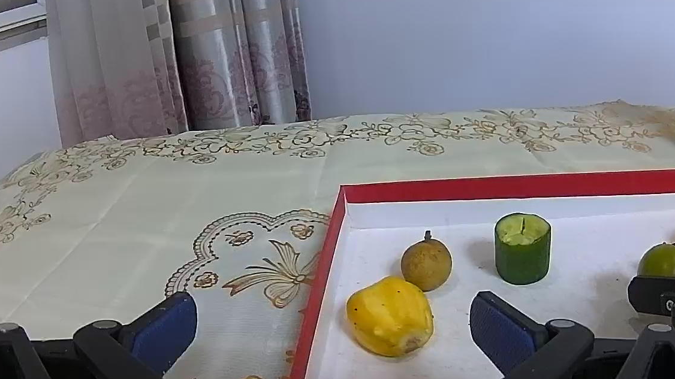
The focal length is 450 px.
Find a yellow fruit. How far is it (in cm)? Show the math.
Location: (389, 314)
Edges: (353, 334), (428, 301)
Apparent size = sqrt((428 - 353)^2 + (334 - 301)^2) = 82 px
Actual size ≈ 4.2 cm
Distance from the camera = focal length * actual size / apparent size = 450 * 4.2 / 82 = 23.0 cm
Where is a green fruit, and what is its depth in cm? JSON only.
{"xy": [666, 260], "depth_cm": 18.6}
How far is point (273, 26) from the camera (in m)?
1.02
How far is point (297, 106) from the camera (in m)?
1.27
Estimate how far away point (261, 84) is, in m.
1.07
